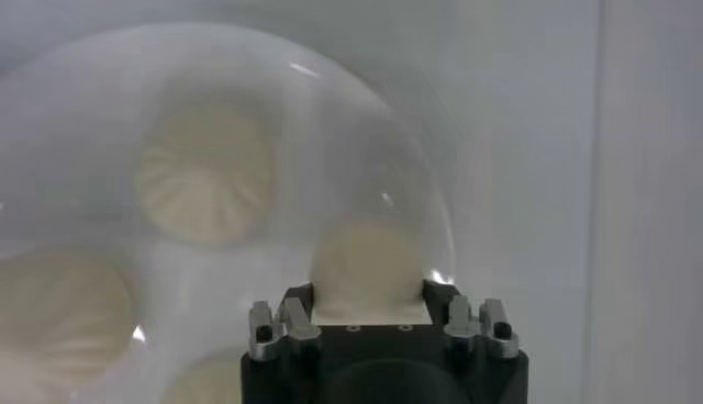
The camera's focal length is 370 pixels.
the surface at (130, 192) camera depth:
0.25 m
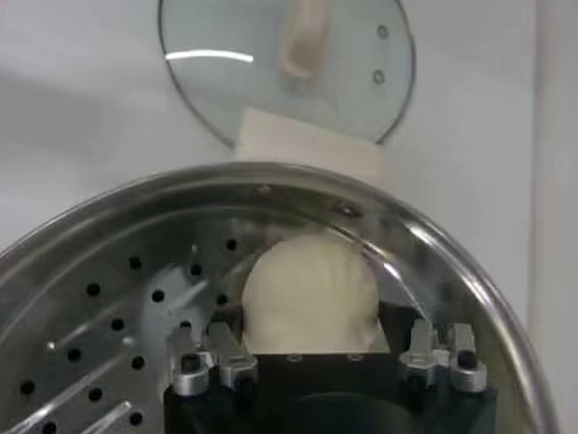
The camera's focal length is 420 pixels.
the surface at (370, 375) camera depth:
0.15 m
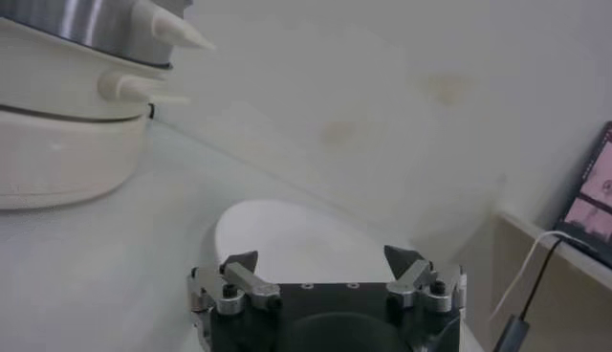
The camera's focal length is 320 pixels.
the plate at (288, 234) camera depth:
0.43 m
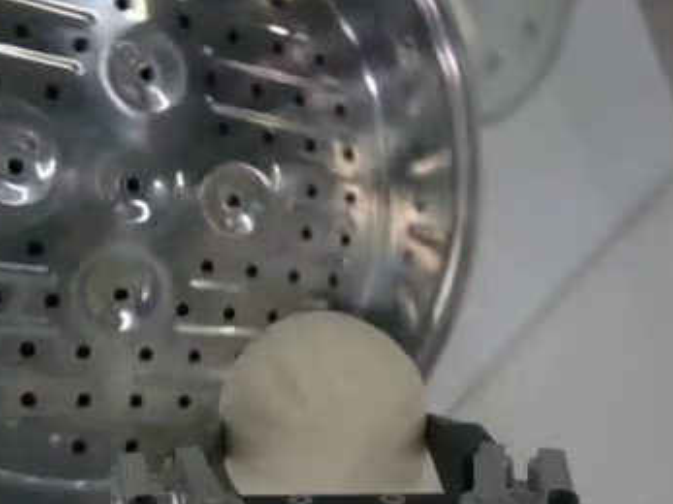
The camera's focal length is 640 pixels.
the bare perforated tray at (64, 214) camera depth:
0.28 m
